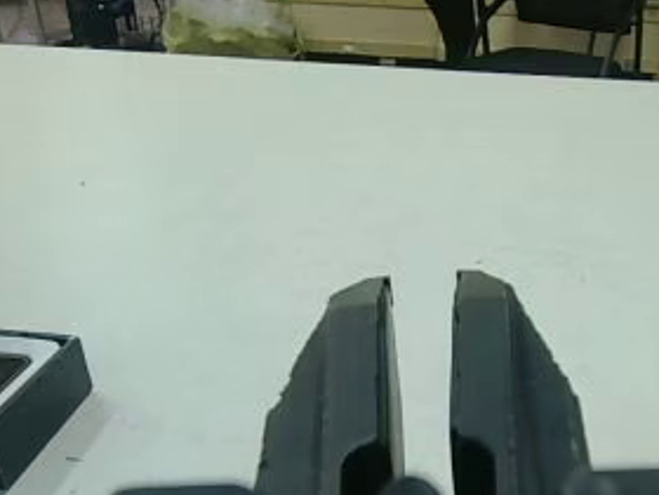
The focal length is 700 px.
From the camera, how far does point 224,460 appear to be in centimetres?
20.7

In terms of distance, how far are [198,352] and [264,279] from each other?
5.9 cm

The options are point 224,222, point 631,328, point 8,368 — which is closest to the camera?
point 8,368

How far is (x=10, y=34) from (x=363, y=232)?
4.166m

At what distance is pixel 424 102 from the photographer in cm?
59.2

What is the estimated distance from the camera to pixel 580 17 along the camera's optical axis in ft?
7.340

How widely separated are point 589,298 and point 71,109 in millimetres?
434

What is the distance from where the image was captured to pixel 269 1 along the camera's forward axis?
273.0 cm

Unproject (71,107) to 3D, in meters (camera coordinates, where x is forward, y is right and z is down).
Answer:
(0.581, -0.194, -0.105)

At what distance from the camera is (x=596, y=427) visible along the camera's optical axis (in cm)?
21.0

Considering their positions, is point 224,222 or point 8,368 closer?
point 8,368

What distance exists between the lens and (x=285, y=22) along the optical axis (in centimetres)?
262.5

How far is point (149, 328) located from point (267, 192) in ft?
0.493

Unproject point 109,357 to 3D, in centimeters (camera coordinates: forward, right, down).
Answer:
(26.2, -7.8, 4.0)

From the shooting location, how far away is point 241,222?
1.218ft

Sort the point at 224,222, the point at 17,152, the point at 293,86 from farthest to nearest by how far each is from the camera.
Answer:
the point at 293,86, the point at 17,152, the point at 224,222

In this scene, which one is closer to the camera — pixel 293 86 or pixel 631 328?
pixel 631 328

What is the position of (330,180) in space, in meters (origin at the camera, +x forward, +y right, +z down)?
(0.427, 0.001, -0.039)

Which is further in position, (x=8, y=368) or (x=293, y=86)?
(x=293, y=86)

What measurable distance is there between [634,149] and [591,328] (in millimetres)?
250

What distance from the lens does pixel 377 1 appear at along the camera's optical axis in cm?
262.5

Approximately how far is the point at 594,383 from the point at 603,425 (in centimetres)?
2.3

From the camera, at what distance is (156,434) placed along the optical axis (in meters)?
0.220
